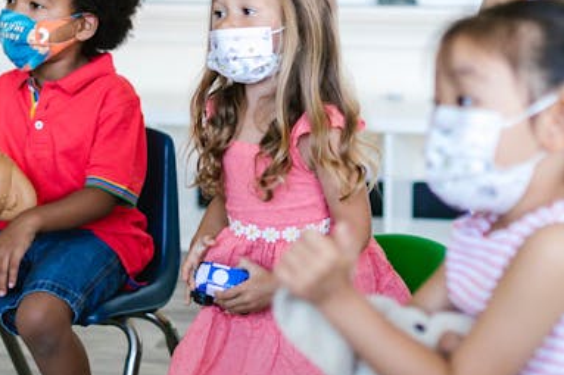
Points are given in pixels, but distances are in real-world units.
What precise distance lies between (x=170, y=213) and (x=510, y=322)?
1.29 meters

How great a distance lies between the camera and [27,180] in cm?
221

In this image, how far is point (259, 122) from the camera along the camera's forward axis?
2045 millimetres

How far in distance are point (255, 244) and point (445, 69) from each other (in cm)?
92

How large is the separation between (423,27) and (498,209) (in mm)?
3082

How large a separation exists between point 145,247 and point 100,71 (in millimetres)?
362

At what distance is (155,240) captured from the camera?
2.30m

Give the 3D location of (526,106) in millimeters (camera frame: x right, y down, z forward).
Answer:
(235, -78, 1112)

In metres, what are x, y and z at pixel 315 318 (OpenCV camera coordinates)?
(0.03, 0.12, 1.11)

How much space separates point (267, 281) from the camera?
1.91 metres

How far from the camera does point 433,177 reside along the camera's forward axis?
3.90 ft

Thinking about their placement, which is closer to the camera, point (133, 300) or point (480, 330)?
point (480, 330)

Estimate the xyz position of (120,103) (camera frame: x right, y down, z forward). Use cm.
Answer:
(-31, -16, 225)

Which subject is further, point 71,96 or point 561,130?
point 71,96

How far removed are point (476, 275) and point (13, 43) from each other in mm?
1348

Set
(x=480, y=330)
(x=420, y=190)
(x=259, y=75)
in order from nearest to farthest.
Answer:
1. (x=480, y=330)
2. (x=259, y=75)
3. (x=420, y=190)

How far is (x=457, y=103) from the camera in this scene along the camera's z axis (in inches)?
44.9

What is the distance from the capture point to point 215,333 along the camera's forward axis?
198 centimetres

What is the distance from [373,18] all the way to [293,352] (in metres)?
2.43

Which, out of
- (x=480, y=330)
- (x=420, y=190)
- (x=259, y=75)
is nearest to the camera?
(x=480, y=330)

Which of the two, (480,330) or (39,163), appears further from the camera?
(39,163)

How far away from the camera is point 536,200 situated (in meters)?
1.16

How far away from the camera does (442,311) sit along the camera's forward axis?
127cm
